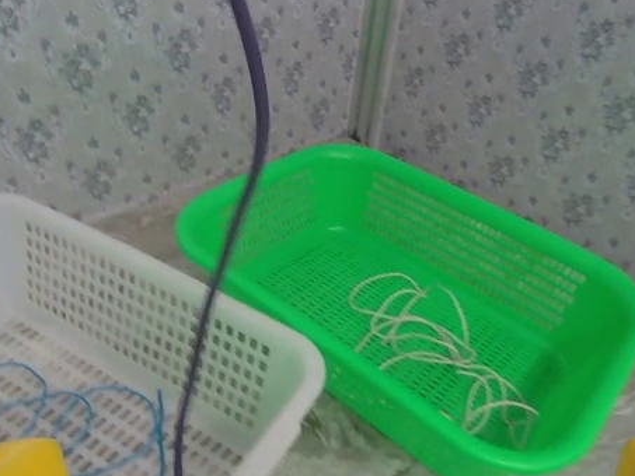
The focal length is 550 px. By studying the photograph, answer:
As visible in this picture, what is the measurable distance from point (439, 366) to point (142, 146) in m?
0.422

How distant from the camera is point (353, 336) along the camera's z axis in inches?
20.16

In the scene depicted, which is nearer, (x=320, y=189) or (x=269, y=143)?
(x=320, y=189)

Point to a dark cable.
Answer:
(215, 280)

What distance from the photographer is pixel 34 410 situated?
0.418 m

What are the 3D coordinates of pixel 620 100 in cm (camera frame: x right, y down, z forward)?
(34.2, -15.6, 61.5)

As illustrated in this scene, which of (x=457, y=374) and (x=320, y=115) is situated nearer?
(x=457, y=374)

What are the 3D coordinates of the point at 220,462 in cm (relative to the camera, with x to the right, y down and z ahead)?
(-7.1, 16.5, 39.8)

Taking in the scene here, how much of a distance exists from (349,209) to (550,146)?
277 mm

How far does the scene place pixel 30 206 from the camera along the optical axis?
463 millimetres

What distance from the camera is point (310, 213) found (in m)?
0.624

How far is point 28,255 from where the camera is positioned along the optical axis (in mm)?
477

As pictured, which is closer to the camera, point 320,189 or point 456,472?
point 456,472

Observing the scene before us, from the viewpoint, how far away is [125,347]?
0.454 metres

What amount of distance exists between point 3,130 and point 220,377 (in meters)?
0.338

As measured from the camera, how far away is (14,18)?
503 mm

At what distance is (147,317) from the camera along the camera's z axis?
43.1 cm

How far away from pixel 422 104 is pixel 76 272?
1.821ft
